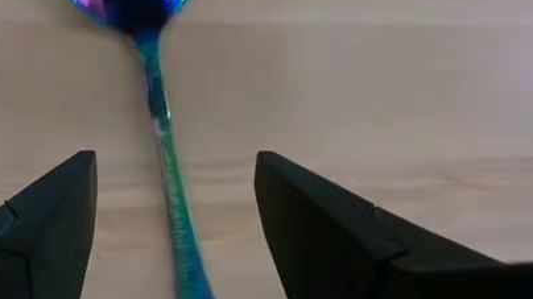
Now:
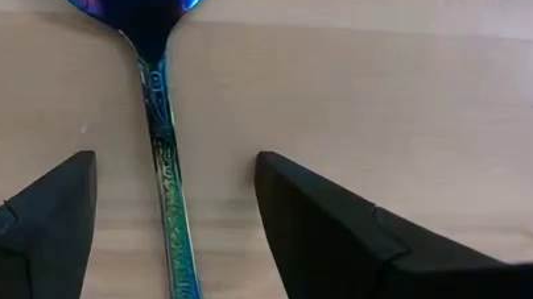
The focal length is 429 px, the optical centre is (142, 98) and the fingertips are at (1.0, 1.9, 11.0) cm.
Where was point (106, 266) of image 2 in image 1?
[119, 222]
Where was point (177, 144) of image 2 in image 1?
[172, 123]
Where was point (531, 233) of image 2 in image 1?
[451, 179]
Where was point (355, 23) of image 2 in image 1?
[297, 21]
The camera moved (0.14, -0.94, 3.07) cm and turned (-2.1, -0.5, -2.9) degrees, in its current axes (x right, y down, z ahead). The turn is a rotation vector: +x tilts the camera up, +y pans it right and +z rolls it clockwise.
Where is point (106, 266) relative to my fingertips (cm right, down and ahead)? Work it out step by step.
Same point in image 1: (119, 222)
Lens distortion: small
Corrected for the turn = (119, 222) rotated by (2.1, 0.5, 2.9) degrees = (117, 204)
Parallax in y = 204 - 266 = -62 px
Pixels from centre = 204 - 98 = 106 px
Depth = (focal length * move down - pixels from centre * move ahead) / parallax = (429 * (-0.94) - 106 * 3.07) / (-62) = (-403.26 - 325.42) / (-62) = -728.68 / (-62) = 11.8 cm
Right of the camera = (x - centre x) * depth / focal length = (106 - 142) * 11.8 / 429 = -1.0 cm
Down from the camera = (y - centre y) * depth / focal length = (266 - 98) * 11.8 / 429 = 4.6 cm
From the fingertips = (right, down, depth) - fingertips = (-1.0, 4.6, 11.8) - (1.0, 1.9, 11.0) = (-2.0, 2.7, 0.8) cm
Between the fingers? no
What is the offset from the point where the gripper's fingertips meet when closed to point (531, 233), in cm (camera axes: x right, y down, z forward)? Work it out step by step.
Same point in image 1: (451, 179)
Lens distortion: small
Corrected for the turn = (451, 179) rotated by (2.1, 0.5, 2.9) degrees = (450, 179)
Parallax in x = 450 - 531 = -81 px
Pixels from centre = 450 - 142 = 308 px
Depth = (focal length * move right - pixels from centre * move ahead) / parallax = (429 * 0.14 - 308 * 3.07) / (-81) = (60.06 - 945.56) / (-81) = -885.5 / (-81) = 10.9 cm
Right of the camera = (x - centre x) * depth / focal length = (531 - 142) * 10.9 / 429 = 9.9 cm
Down from the camera = (y - centre y) * depth / focal length = (233 - 98) * 10.9 / 429 = 3.4 cm
From the fingertips = (right, down, depth) - fingertips = (9.9, 3.4, 10.9) - (1.0, 1.9, 11.0) = (8.9, 1.5, -0.1) cm
Between the fingers? no
